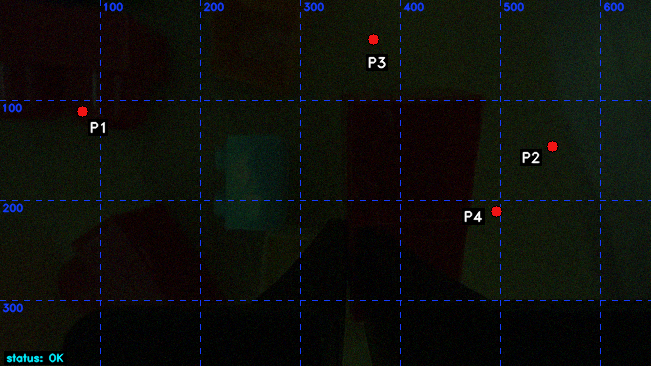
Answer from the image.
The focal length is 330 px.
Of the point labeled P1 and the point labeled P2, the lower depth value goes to the point labeled P1.
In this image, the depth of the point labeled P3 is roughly 15 cm.
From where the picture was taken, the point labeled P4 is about 15 cm away.
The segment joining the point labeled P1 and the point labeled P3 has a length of 12 cm.
